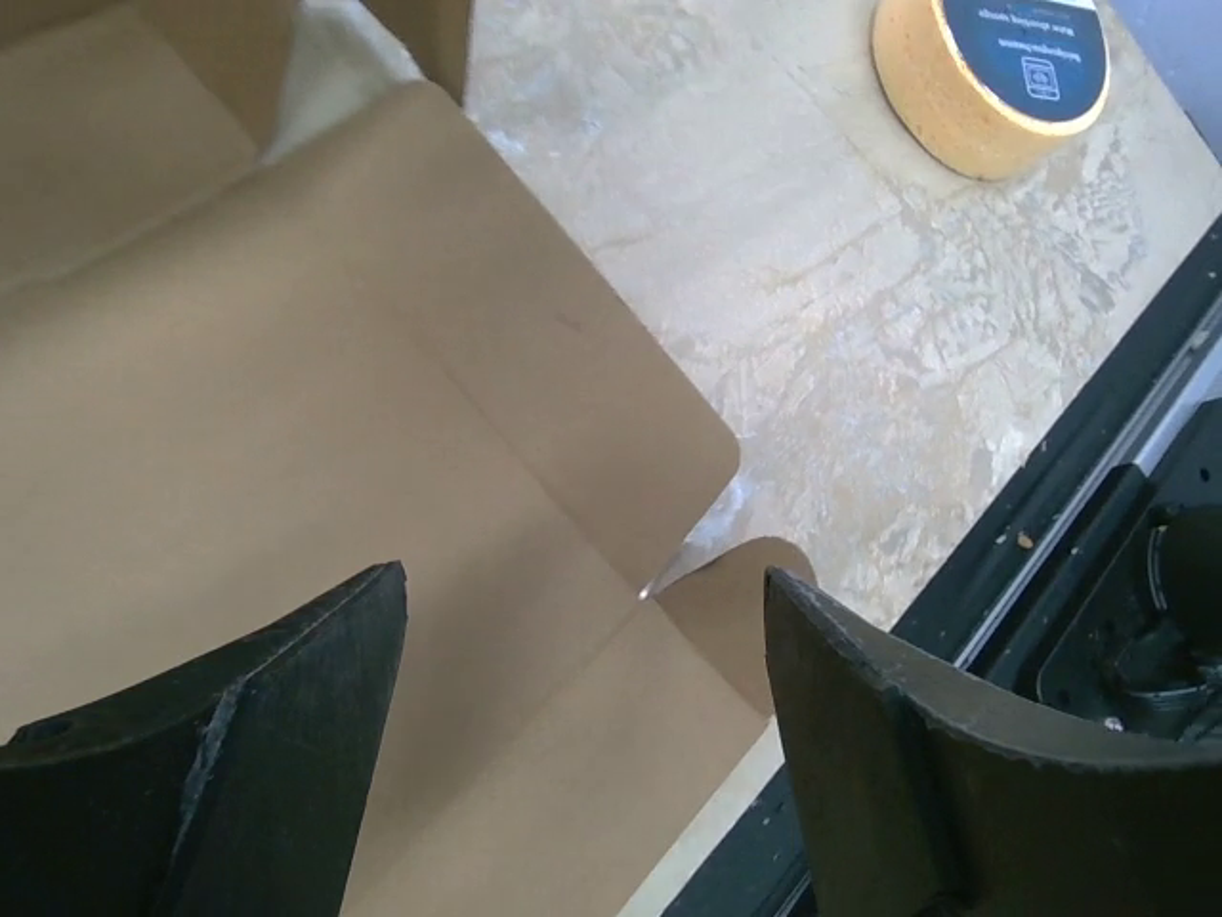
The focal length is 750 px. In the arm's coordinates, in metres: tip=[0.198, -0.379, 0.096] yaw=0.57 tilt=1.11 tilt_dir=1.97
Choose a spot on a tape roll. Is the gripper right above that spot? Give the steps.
Tape roll: at (990, 81)
Going straight down, the gripper lands at: (502, 608)
Gap right in the picture ≈ 0.182 m
Gap up in the picture ≈ 0.212 m
Picture right, in the arm's axes = (cos(yaw), sin(yaw)) = (cos(0.57), sin(0.57)) = (0.842, 0.540)
Picture up, in the arm's axes = (-sin(yaw), cos(yaw)) = (-0.540, 0.842)
Move = gap right × picture right + gap up × picture up = 0.182 × (0.842, 0.540) + 0.212 × (-0.540, 0.842) = (0.039, 0.277) m
Target = tip + move = (0.198, -0.379) + (0.039, 0.277) = (0.237, -0.102) m
Length of the move = √(0.039² + 0.277²) = 0.280 m
Lined up (within 0.02 m)? 0.280 ≥ 0.02, so no
